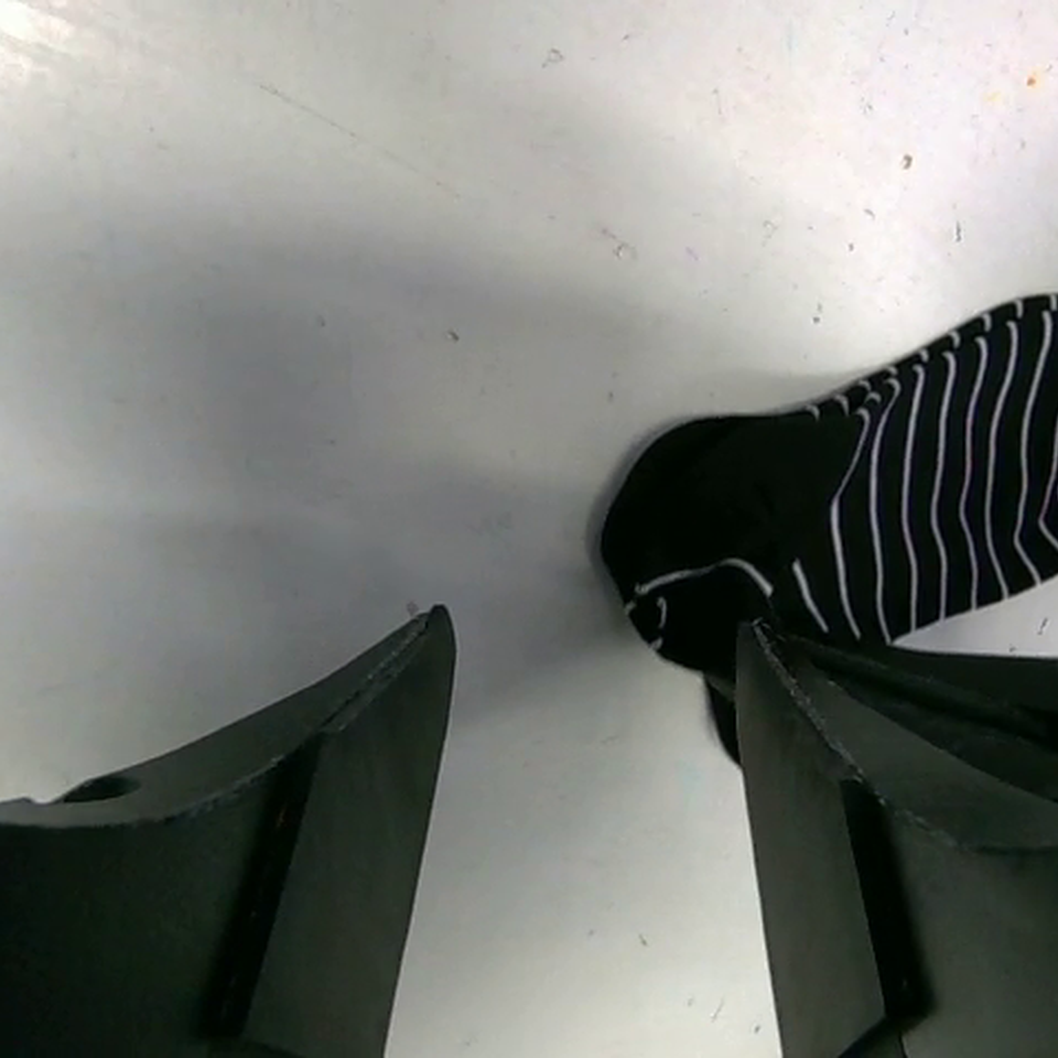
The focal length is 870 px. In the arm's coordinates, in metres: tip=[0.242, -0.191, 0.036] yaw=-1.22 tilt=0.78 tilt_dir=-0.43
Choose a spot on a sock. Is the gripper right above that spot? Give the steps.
Sock: at (882, 508)
Spot straight below the gripper: (513, 579)
Gap right in the image ≈ 0.099 m
Gap up in the image ≈ 0.000 m
Image right, in the arm's axes = (cos(yaw), sin(yaw)) = (cos(-1.22), sin(-1.22)) = (0.344, -0.939)
Image up, in the arm's axes = (-sin(yaw), cos(yaw)) = (0.939, 0.344)
Move = gap right · image right + gap up · image up = 0.099 · (0.344, -0.939) + 0.000 · (0.939, 0.344) = (0.034, -0.093) m
Goal = tip + move = (0.242, -0.191) + (0.034, -0.093) = (0.276, -0.284) m
Distance to move = √(0.034² + (-0.093)²) = 0.099 m
Lined up (within 0.02 m)? 0.099 ≥ 0.02, so no
